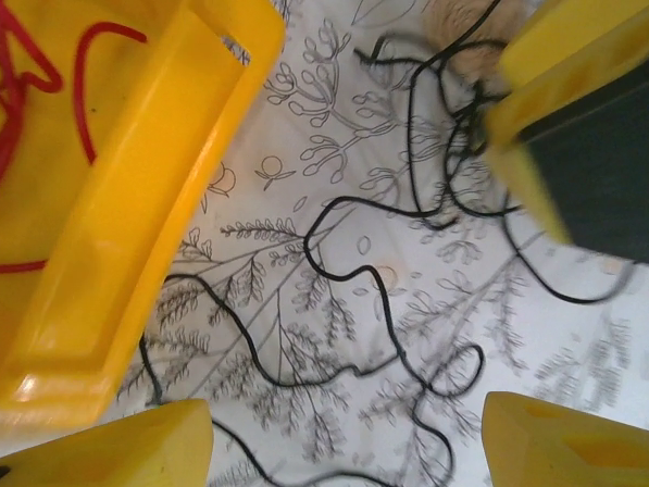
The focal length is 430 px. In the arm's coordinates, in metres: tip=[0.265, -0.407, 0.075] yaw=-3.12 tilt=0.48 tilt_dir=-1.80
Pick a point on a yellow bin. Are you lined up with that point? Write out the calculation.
Yellow bin: pixel (128, 217)
Spot straight below the gripper: (324, 362)
Offset right in the picture ≈ -0.050 m
Offset up in the picture ≈ 0.046 m
Picture right, in the arm's axes = (cos(yaw), sin(yaw)) = (cos(-3.12), sin(-3.12)) = (-1.000, -0.022)
Picture up, in the arm's axes = (-sin(yaw), cos(yaw)) = (0.022, -1.000)
Move = offset right · picture right + offset up · picture up = -0.050 · (-1.000, -0.022) + 0.046 · (0.022, -1.000) = (0.051, -0.045) m
Target = tip + move = (0.265, -0.407) + (0.051, -0.045) = (0.316, -0.452) m
Distance to move = √(0.051² + (-0.045)²) = 0.068 m
Lined up (within 0.02 m)? 0.068 ≥ 0.02, so no
